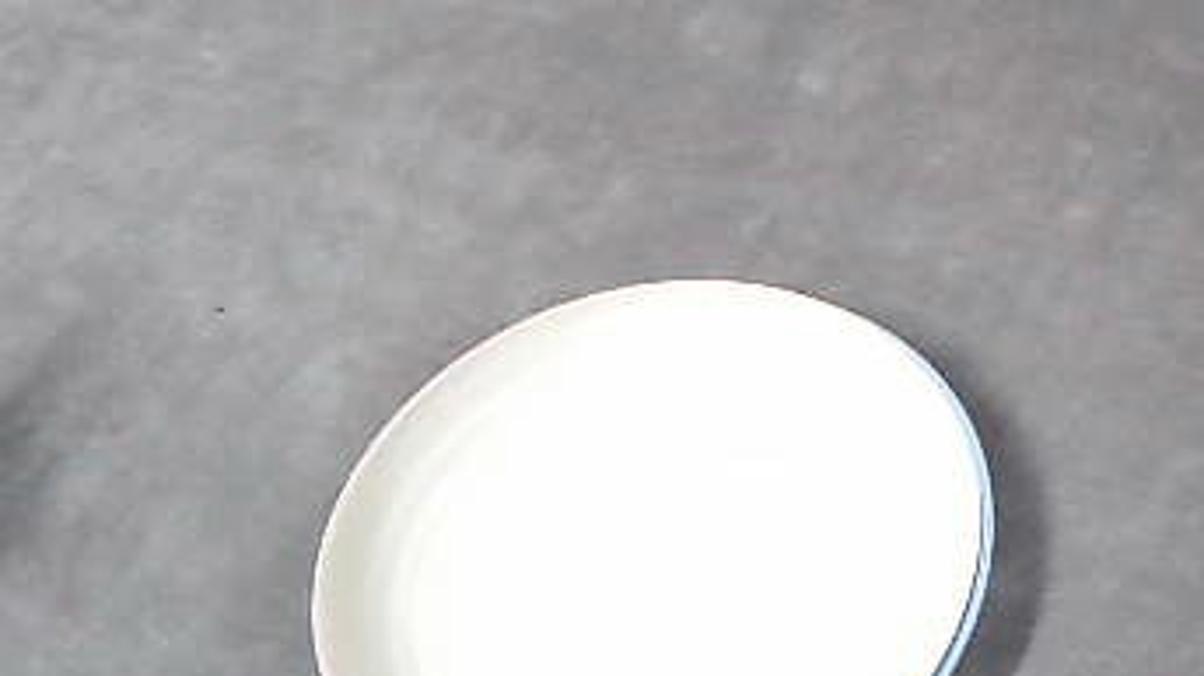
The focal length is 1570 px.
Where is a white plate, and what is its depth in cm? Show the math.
Pixel: (652, 562)
Opposite edges: (316, 574), (988, 574)
Span in pixels = 988 − 316 = 672 px
Actual span ≈ 21.1 cm
Depth = focal length × actual span ÷ span in pixels = 1570 × 21.1 ÷ 672 = 49.3 cm
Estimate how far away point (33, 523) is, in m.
0.585
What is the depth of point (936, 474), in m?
0.459
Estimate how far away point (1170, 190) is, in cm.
51.8
